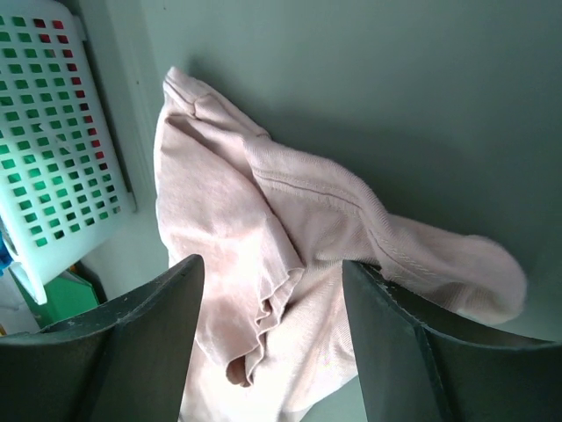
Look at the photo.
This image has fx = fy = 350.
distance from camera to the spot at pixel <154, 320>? 89 mm
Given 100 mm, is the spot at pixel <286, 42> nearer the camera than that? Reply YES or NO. NO
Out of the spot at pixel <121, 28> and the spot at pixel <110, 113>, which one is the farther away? the spot at pixel <110, 113>
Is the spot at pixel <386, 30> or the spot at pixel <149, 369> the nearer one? the spot at pixel <149, 369>
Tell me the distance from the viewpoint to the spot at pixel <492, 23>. 97 mm
